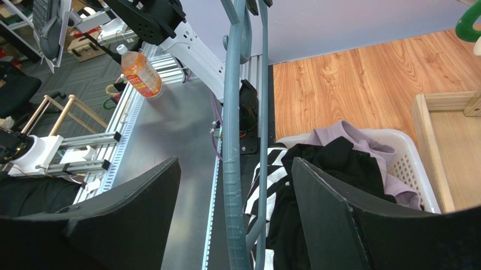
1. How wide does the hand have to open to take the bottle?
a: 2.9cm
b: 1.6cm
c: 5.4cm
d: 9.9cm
d
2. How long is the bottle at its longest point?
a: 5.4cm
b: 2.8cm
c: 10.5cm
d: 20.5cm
d
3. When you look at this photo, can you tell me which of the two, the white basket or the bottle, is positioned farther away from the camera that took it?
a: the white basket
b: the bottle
b
